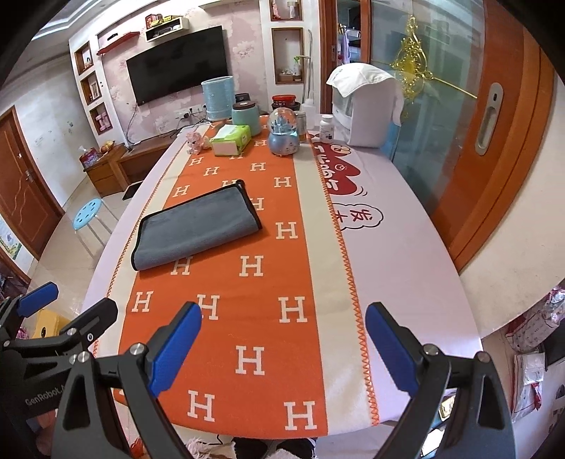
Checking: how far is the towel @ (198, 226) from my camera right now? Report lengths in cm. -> 45.8
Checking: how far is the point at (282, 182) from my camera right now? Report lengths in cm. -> 56.1
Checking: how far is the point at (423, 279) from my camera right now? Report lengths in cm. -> 35.7
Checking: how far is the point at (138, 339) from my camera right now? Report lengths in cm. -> 30.4
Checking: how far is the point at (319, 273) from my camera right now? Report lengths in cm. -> 38.3
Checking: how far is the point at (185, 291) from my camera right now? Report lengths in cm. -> 36.9
